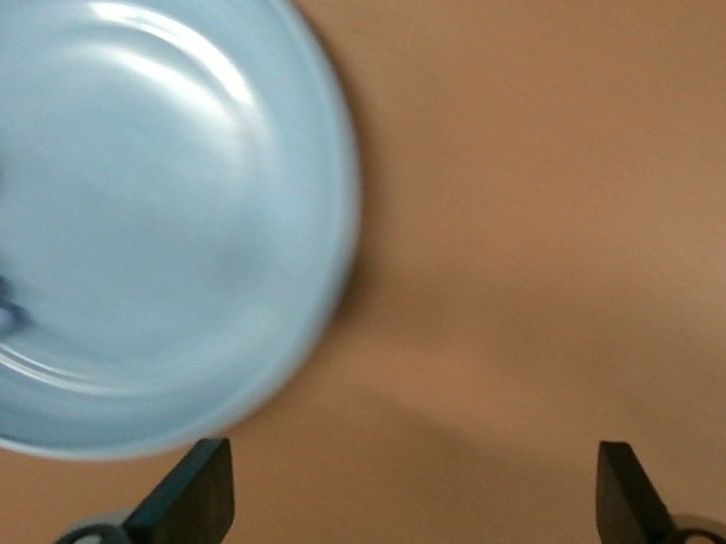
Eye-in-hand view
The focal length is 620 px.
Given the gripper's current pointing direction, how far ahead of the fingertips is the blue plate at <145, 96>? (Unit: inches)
3.0
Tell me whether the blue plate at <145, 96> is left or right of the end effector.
left
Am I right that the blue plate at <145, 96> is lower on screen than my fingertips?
no
